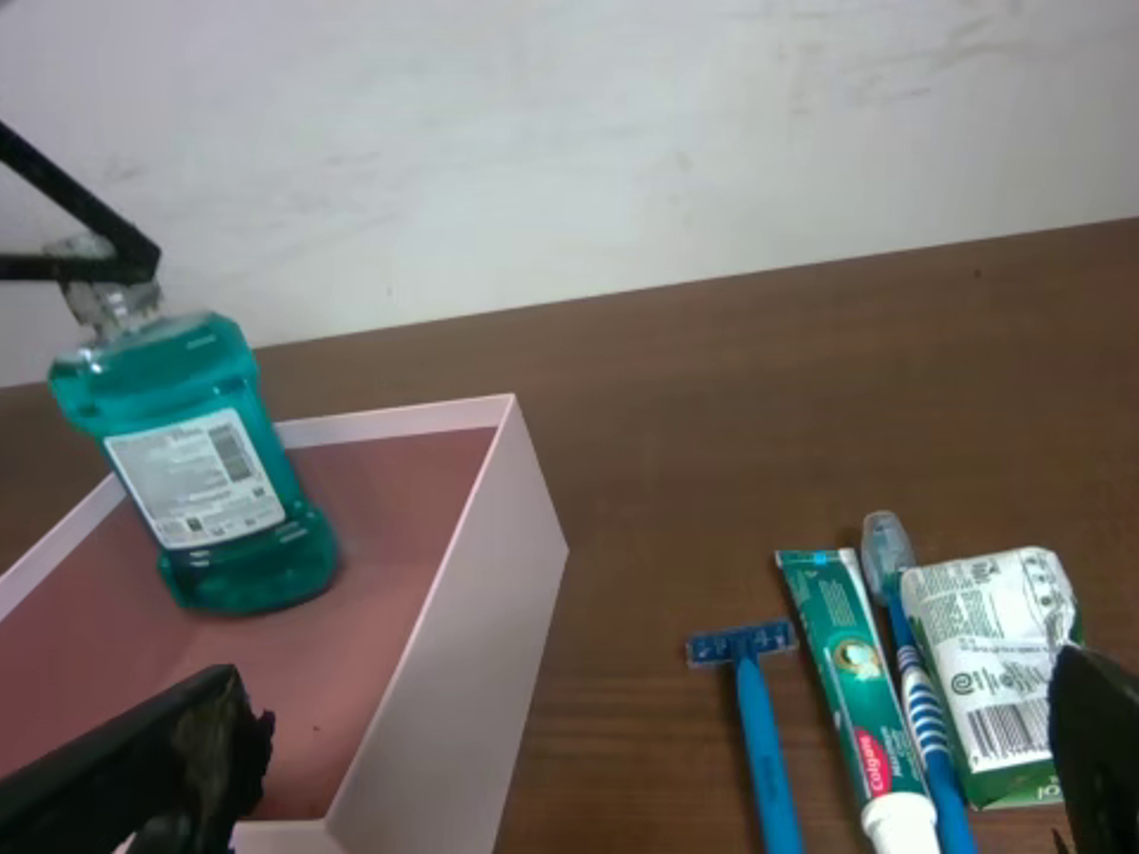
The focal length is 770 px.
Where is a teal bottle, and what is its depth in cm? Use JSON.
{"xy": [155, 387], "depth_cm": 28.5}
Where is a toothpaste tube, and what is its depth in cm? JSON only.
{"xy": [898, 817], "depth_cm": 21.9}
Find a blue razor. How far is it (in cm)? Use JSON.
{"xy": [734, 648], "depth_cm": 29.6}
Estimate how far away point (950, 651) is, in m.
0.25
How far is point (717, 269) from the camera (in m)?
0.61
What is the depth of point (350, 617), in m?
0.37
